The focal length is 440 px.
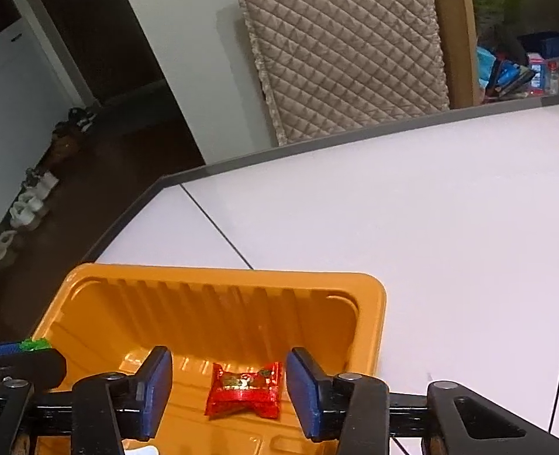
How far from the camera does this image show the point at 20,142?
2148 millimetres

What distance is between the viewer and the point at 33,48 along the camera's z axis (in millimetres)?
2332

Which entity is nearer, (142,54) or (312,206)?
(312,206)

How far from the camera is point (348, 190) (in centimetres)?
37.9

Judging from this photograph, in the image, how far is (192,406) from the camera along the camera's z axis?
262 mm

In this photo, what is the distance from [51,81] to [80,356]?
281.9 cm

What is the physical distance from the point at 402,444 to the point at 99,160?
236.3 centimetres

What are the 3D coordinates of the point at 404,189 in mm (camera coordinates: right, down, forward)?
(107, -33, 361)

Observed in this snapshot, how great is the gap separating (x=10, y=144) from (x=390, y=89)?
2.061m

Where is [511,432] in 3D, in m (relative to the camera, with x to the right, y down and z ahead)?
(0.046, 0.038, 0.069)

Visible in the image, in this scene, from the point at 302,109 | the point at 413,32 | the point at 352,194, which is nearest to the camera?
the point at 352,194

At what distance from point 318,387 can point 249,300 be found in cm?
14.4

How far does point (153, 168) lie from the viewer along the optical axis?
1993mm

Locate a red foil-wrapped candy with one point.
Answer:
(245, 389)

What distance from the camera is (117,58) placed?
103.90 inches

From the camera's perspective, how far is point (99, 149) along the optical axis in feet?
7.826

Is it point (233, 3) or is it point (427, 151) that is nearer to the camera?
point (427, 151)

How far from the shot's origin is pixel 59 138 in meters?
2.419
